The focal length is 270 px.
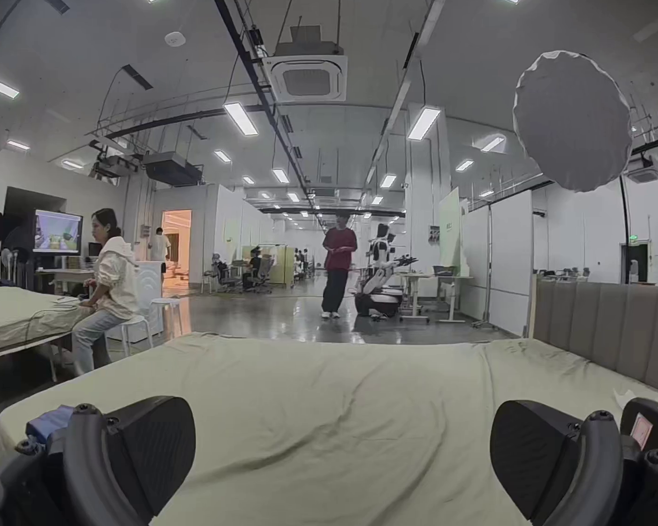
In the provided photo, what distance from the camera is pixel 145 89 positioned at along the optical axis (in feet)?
15.824

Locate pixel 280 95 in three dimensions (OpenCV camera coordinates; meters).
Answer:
(-0.729, -2.427, 3.349)

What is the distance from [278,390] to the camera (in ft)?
2.429

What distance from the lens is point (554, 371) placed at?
712 millimetres

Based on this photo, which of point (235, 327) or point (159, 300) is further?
point (235, 327)

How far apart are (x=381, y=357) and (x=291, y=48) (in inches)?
135.98

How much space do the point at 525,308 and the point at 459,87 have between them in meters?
5.468

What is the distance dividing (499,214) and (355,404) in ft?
11.398

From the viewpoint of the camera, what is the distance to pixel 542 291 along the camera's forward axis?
113.8cm

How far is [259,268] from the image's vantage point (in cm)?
695.7

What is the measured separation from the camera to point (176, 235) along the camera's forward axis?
7304 mm

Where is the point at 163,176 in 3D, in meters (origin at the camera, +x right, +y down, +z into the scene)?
(-4.550, -2.393, 6.168)

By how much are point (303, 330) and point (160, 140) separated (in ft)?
23.947

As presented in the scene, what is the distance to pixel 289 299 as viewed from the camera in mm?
6163

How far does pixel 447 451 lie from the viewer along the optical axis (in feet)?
1.393

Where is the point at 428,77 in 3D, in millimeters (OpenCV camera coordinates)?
(2212, -4306, 4871)

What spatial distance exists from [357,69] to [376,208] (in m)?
4.769

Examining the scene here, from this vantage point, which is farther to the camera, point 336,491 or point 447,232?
point 447,232

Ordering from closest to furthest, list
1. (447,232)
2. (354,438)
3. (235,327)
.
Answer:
(354,438)
(235,327)
(447,232)

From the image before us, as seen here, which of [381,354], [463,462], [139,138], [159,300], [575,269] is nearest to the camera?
[463,462]

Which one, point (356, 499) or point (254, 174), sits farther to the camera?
point (254, 174)

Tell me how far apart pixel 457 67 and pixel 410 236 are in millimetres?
4236

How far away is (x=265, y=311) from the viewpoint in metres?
4.652
